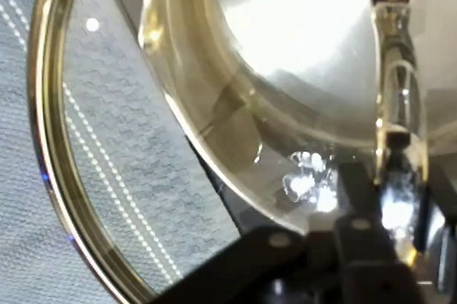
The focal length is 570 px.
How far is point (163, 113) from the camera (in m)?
0.376
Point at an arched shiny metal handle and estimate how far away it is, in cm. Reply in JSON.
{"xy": [399, 153], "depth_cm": 15.9}
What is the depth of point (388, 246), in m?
0.120
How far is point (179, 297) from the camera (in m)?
0.101
